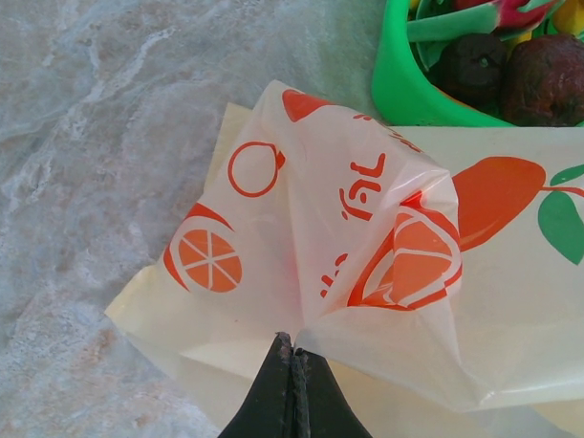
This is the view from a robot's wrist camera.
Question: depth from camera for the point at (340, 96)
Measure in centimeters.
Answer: Approximately 33.8 centimeters.

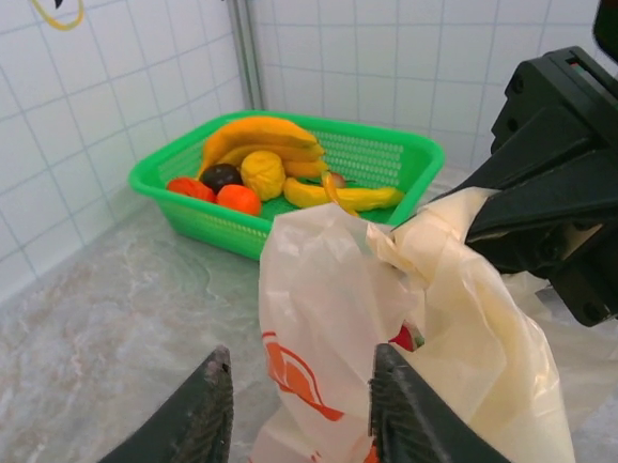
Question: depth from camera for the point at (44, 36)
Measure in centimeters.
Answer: Approximately 50.6 centimeters.

